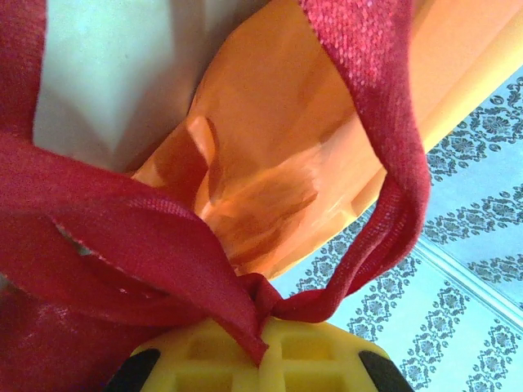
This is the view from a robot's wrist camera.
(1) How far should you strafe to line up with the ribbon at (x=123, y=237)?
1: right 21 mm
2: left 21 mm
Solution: 2
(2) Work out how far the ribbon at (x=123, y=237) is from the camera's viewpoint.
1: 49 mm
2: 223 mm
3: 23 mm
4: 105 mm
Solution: 1
